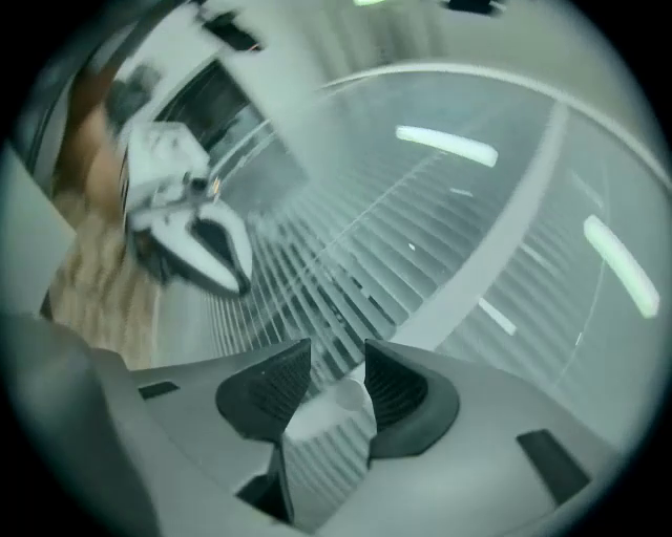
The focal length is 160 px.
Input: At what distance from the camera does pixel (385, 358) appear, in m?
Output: 0.089 m
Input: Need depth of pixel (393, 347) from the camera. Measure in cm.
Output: 9.6 cm
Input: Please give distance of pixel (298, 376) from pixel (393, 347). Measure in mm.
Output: 70 mm
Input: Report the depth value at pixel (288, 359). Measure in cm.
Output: 9.3 cm
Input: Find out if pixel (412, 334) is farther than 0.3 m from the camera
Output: No
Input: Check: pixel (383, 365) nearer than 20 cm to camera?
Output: Yes
